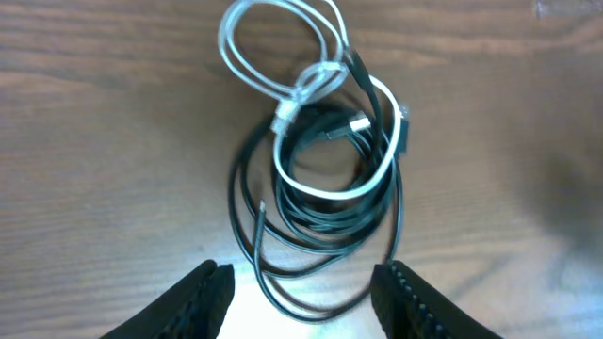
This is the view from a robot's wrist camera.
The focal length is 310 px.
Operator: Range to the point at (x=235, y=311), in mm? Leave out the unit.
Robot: 226
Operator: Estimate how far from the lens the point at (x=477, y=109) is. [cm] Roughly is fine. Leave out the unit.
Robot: 27
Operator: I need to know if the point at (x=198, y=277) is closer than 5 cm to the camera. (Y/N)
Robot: N
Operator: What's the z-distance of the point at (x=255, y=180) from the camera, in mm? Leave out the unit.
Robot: 234
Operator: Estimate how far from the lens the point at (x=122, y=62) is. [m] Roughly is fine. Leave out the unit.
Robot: 0.22
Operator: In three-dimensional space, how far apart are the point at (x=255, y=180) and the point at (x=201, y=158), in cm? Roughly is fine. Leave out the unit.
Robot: 4
